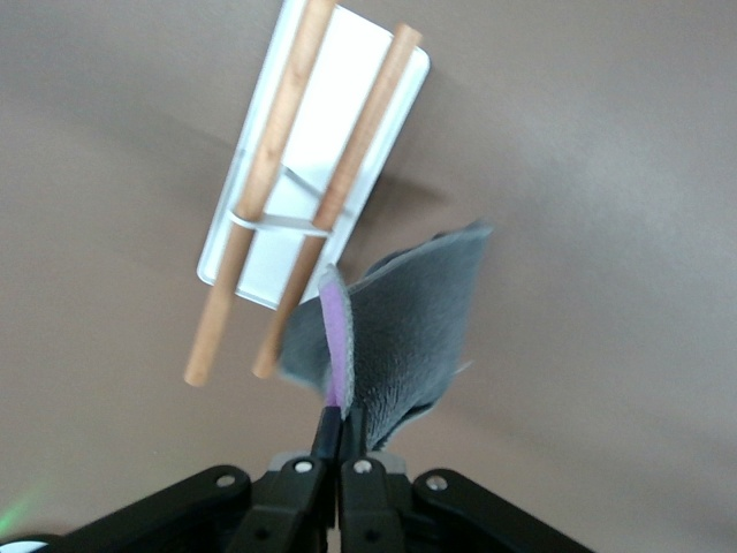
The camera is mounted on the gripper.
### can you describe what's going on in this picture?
a black gripper is pinching a folded grey cloth that has a purple patch showing. just beyond it is a white panel with two light wooden rods in front of it, joined by a white bracket. the background is a plain brownish-grey surface with a faint green glow in the lower left corner.

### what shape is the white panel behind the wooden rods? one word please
rectangular

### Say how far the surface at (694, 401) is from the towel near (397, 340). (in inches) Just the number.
17.4

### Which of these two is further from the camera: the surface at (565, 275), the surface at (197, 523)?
surface at (565, 275)

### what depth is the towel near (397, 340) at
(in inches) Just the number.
7.6

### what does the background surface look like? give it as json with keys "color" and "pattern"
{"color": "brownish-grey", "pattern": "plain"}

